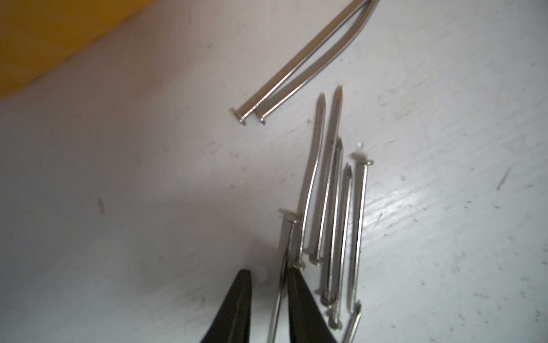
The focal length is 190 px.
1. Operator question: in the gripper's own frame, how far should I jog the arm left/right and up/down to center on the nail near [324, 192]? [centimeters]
Right: 2.3 cm / up: 4.1 cm
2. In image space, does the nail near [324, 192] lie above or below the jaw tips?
Above
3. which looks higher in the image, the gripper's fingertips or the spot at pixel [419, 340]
The gripper's fingertips
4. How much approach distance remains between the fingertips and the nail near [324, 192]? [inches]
0.4 in
